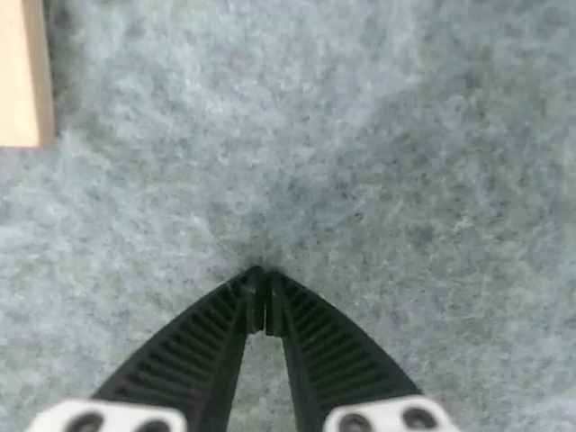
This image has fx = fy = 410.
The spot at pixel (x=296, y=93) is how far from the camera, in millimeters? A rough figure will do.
105 millimetres

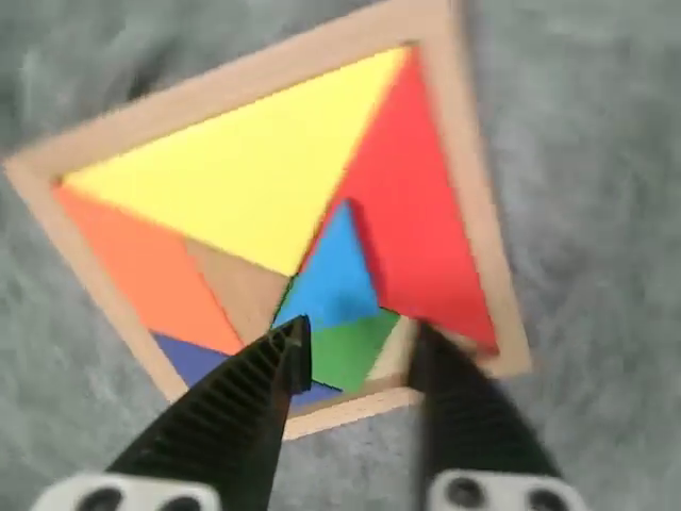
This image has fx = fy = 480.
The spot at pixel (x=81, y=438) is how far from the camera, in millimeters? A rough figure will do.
193 millimetres

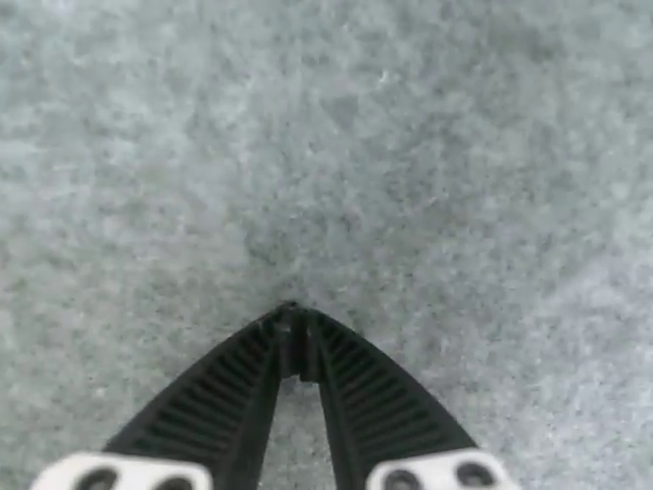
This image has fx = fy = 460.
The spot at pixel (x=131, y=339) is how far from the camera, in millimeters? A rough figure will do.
118 millimetres

